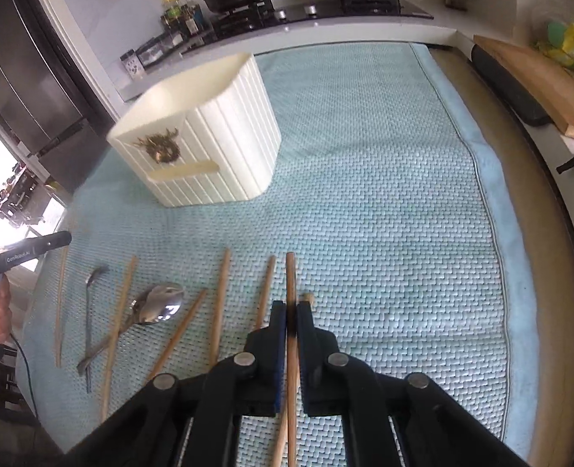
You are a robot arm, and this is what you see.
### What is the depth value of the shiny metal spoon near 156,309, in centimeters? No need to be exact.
Close to 22 centimeters.

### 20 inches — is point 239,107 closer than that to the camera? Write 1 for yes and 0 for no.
1

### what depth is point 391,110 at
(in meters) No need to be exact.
About 0.31 meters.

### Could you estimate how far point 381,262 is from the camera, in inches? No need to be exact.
Somewhere near 8 inches.

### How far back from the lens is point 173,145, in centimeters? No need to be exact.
21 centimeters.

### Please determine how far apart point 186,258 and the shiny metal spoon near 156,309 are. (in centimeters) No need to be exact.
Around 6 centimeters, point to point.

